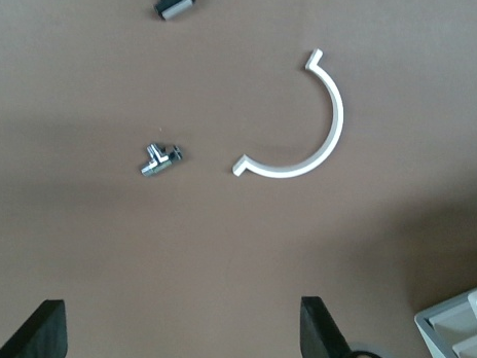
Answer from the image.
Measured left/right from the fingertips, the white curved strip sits 5.6cm right.
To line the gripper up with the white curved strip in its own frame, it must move 2.1cm up.
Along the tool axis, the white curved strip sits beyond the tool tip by 37.7cm.
